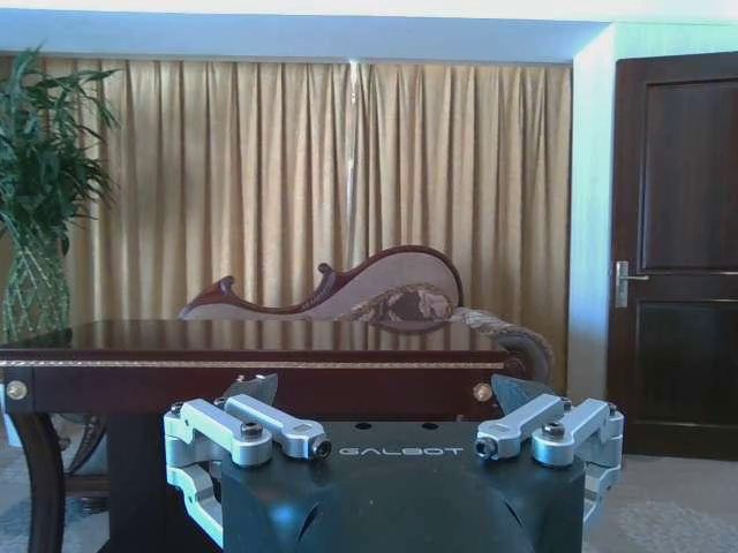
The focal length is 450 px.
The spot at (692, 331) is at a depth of 2.23 metres.
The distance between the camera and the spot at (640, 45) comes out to 2.36 metres.
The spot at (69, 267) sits 3.09 metres from the camera.
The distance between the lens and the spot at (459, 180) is 3.20 metres.
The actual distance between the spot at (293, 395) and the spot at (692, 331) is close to 2.16 metres.
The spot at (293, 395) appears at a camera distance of 1.04 metres.
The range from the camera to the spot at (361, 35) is 2.53 metres.
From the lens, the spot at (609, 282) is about 2.34 metres away.
